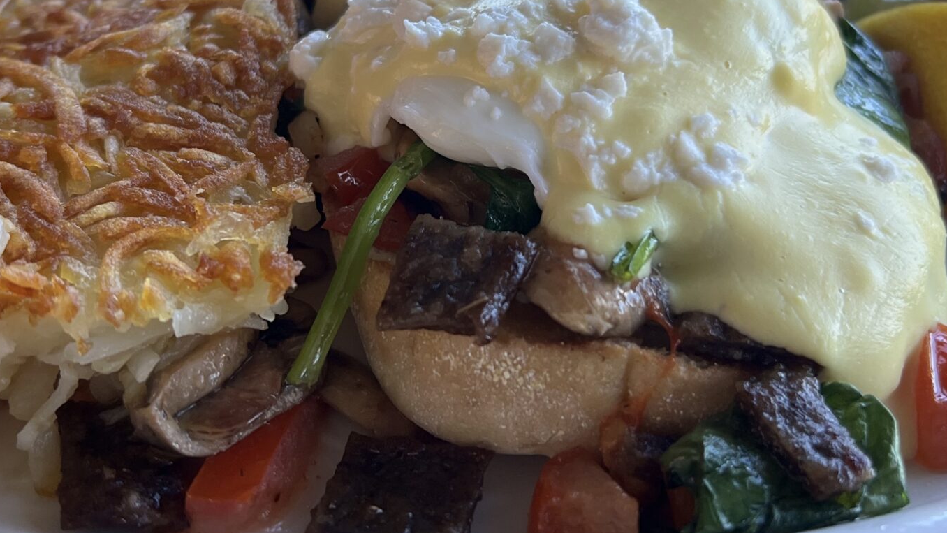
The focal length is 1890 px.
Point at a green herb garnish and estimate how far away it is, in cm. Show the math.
Position in the image: (768, 485)
Endpoints: (666, 484), (899, 455)
Size in pixels = √((899 − 666)² + (484 − 455)²) = 235 px
Physical size ≈ 3.5 cm
Depth = focal length × physical size ÷ size in pixels = 1890 × 3.5 ÷ 235 = 28.1 cm
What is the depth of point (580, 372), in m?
0.300
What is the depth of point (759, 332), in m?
0.296
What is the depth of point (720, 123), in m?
0.308
